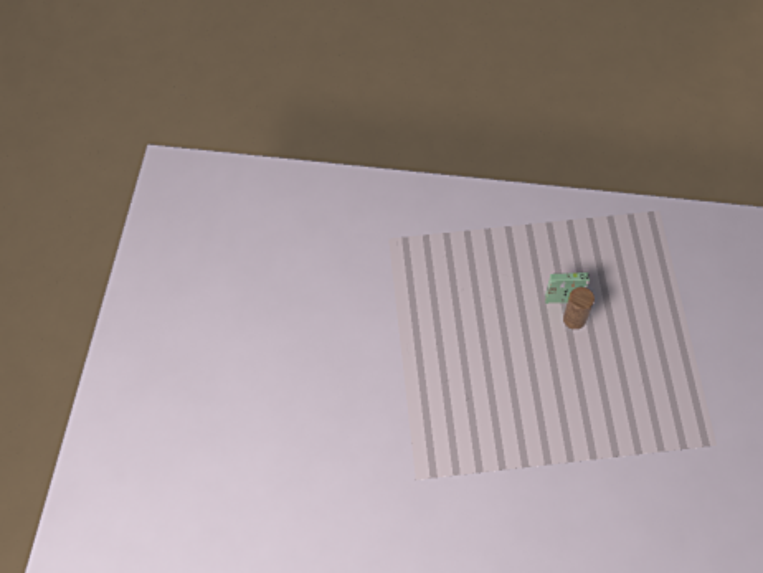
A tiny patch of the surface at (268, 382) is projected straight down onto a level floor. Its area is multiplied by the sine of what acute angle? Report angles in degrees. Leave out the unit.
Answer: 90
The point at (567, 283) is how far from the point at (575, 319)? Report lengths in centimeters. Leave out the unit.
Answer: 4.0
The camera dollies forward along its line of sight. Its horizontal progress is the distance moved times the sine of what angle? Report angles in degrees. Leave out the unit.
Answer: 27
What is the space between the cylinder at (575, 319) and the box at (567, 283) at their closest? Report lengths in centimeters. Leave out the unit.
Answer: 0.7
